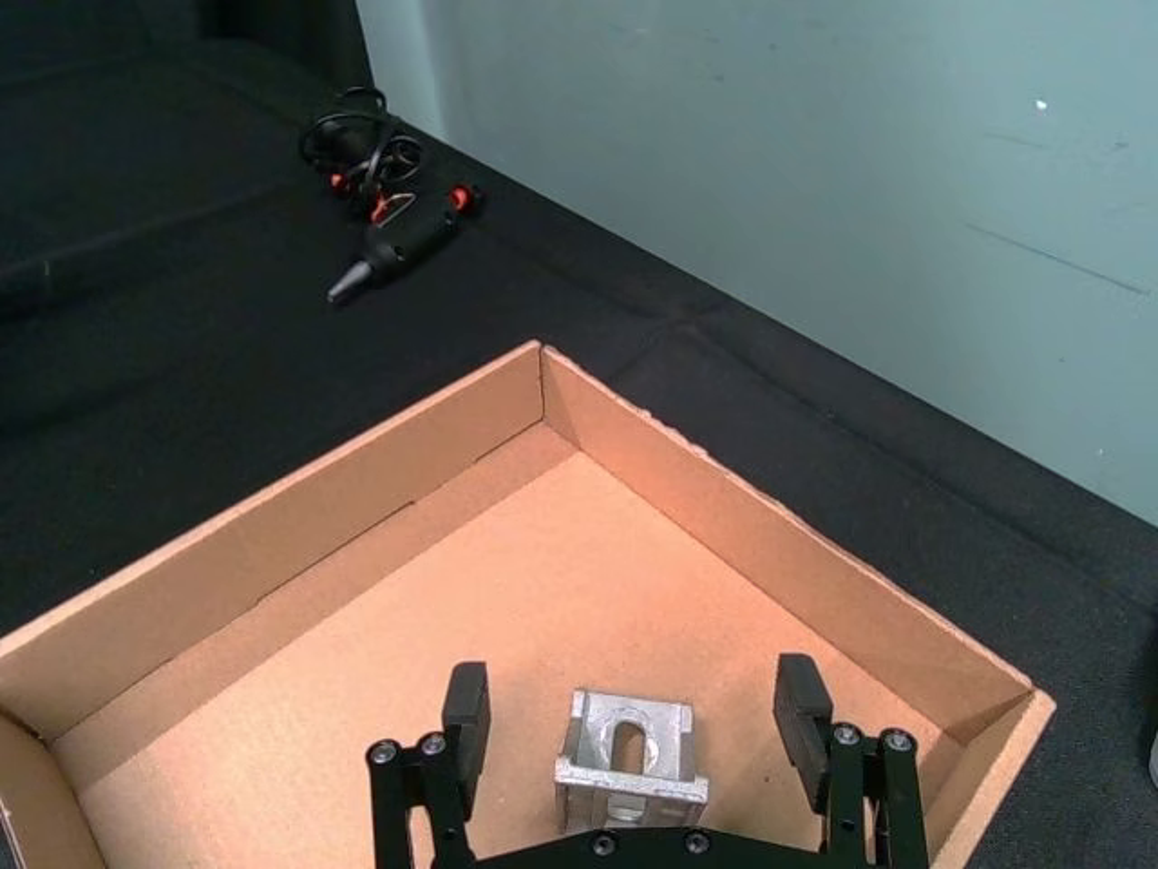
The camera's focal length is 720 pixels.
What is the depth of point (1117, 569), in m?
0.256
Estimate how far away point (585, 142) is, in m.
0.788
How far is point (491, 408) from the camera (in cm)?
27.3
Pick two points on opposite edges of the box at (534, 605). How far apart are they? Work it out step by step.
Physical span ≈ 23.9 cm
Edge pixels: (58, 607), (921, 605)
Span in the image = sqrt((921 - 58)^2 + (607 - 605)^2) = 863 px
